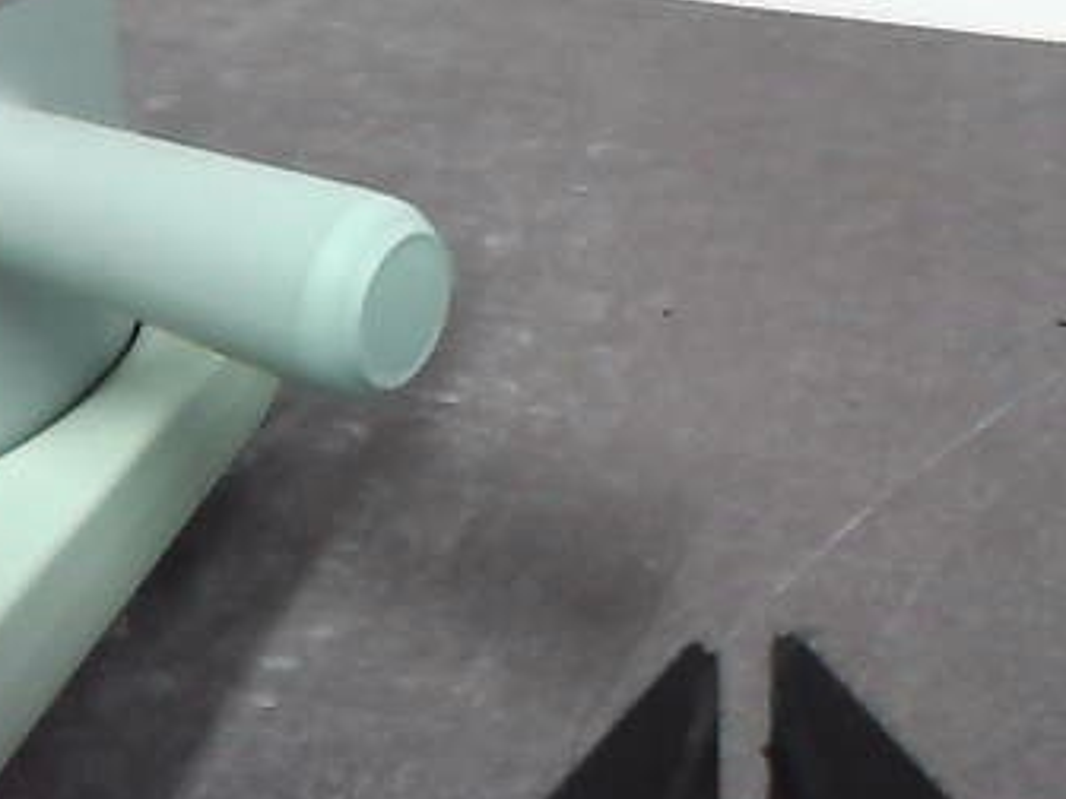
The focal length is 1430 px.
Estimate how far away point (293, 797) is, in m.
0.27
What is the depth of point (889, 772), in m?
0.10
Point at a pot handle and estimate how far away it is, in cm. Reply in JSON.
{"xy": [315, 280], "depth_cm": 20.4}
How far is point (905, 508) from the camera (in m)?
0.37
